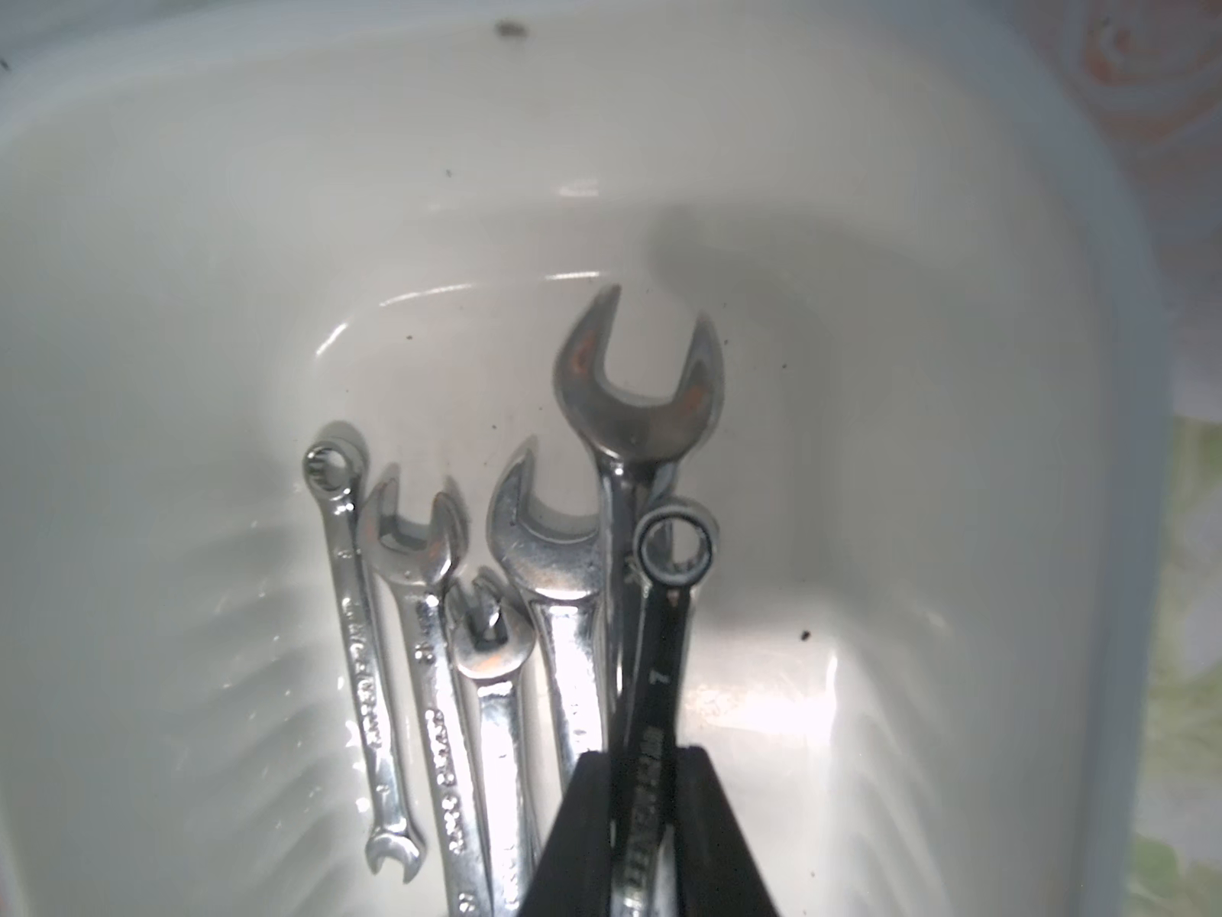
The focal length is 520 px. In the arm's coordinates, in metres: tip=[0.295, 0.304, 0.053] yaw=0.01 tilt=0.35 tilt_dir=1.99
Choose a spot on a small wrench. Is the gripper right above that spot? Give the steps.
Small wrench: pixel (646, 762)
Where the gripper would land: (631, 766)
Offset right in the picture: about 0.003 m
Offset up in the picture: about 0.004 m
Picture right, in the arm's axes = (cos(yaw), sin(yaw)) = (cos(0.01), sin(0.01)) = (1.000, 0.010)
Picture up, in the arm's axes = (-sin(yaw), cos(yaw)) = (-0.010, 1.000)
Move = offset right * picture right + offset up * picture up = 0.003 * (1.000, 0.010) + 0.004 * (-0.010, 1.000) = (0.003, 0.004) m
Goal = tip + move = (0.295, 0.304) + (0.003, 0.004) = (0.298, 0.308) m
Distance to move = sqrt(0.003^2 + 0.004^2) = 0.005 m
Lined up (within 0.02 m)? 0.005 < 0.02, so yes
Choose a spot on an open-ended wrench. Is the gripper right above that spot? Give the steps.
Open-ended wrench: pixel (493, 638)
Where the gripper would land: (631, 766)
Offset right in the picture: about -0.041 m
Offset up in the picture: about 0.004 m
Picture right, in the arm's axes = (cos(yaw), sin(yaw)) = (cos(0.01), sin(0.01)) = (1.000, 0.010)
Picture up, in the arm's axes = (-sin(yaw), cos(yaw)) = (-0.010, 1.000)
Move = offset right * picture right + offset up * picture up = -0.041 * (1.000, 0.010) + 0.004 * (-0.010, 1.000) = (-0.041, 0.004) m
Goal = tip + move = (0.295, 0.304) + (-0.041, 0.004) = (0.254, 0.308) m
Distance to move = sqrt((-0.041)^2 + 0.004^2) = 0.041 m
Lined up (within 0.02 m)? 0.041 >= 0.02, so no
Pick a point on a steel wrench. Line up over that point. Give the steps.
Steel wrench: pixel (635, 469)
Where the gripper would land: (631, 766)
Offset right in the picture: about -0.004 m
Offset up in the picture: about 0.048 m
Picture right, in the arm's axes = (cos(yaw), sin(yaw)) = (cos(0.01), sin(0.01)) = (1.000, 0.010)
Picture up, in the arm's axes = (-sin(yaw), cos(yaw)) = (-0.010, 1.000)
Move = offset right * picture right + offset up * picture up = -0.004 * (1.000, 0.010) + 0.048 * (-0.010, 1.000) = (-0.004, 0.048) m
Goal = tip + move = (0.295, 0.304) + (-0.004, 0.048) = (0.291, 0.352) m
Distance to move = sqrt((-0.004)^2 + 0.048^2) = 0.048 m
Lined up already (within 0.02 m)? 0.048 >= 0.02, so no
